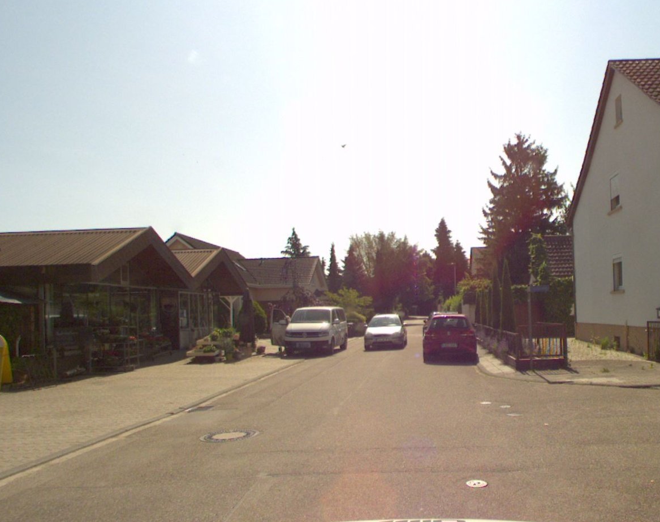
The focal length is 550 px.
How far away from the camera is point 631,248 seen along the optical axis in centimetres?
1581

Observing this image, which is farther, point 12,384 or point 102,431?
point 12,384

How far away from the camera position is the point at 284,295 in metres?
40.0

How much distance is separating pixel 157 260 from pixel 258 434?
50.7 feet

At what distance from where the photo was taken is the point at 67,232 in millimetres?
20808

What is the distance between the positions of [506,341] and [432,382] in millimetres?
4600

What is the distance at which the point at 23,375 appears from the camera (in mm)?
15771

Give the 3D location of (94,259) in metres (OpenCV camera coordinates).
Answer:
(-6.88, 0.02, 17.87)

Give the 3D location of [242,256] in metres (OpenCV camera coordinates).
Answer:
(-7.94, -0.27, 55.24)

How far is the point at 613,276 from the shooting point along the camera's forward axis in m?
17.5

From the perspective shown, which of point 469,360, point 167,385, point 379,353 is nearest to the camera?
point 167,385

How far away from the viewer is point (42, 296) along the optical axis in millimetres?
17292

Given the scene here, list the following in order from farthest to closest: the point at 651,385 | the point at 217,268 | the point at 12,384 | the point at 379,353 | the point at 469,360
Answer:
the point at 217,268 > the point at 379,353 > the point at 469,360 > the point at 12,384 > the point at 651,385

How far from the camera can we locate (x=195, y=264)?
2507 centimetres

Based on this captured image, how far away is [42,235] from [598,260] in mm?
19703

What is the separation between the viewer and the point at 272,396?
11304mm

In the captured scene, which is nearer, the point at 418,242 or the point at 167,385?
the point at 167,385

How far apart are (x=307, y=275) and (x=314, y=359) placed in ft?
87.2

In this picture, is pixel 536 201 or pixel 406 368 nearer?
pixel 406 368

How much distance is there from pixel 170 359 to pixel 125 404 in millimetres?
10688

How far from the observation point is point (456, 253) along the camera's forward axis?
220ft

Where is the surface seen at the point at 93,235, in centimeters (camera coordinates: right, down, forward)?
(-779, -75, 2022)

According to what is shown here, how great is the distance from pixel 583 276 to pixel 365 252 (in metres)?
46.5
